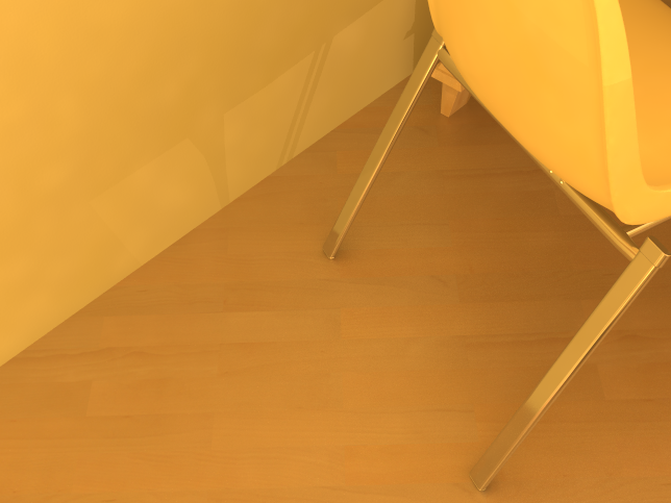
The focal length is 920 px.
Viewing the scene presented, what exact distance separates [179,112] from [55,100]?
24 centimetres

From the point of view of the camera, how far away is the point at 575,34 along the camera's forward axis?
93 cm

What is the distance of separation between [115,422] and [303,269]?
41 cm

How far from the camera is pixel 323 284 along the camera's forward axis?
1586 millimetres

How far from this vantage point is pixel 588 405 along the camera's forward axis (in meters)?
1.41

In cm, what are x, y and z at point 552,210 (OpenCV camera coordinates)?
(39, -7, 168)

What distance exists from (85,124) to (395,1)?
705 millimetres

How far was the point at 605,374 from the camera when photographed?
145cm

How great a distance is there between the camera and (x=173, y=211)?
5.31 ft

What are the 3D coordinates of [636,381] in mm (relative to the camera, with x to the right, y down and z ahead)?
(465, 201, 1434)

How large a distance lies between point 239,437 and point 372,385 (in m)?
0.22

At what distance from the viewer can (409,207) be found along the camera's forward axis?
66.9 inches

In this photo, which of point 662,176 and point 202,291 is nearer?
point 662,176

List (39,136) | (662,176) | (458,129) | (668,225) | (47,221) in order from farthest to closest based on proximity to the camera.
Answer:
(458,129)
(668,225)
(47,221)
(39,136)
(662,176)

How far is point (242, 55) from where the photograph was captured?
1.54 meters

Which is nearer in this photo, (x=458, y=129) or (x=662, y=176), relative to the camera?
(x=662, y=176)

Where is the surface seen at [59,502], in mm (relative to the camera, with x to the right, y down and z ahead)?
(-399, 363, 1334)

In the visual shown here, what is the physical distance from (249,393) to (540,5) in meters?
0.77

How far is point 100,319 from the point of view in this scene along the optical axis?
1.55 m

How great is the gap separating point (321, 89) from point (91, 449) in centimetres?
78

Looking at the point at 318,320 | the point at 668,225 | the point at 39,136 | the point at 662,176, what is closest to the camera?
the point at 662,176

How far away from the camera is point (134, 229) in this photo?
1.57m
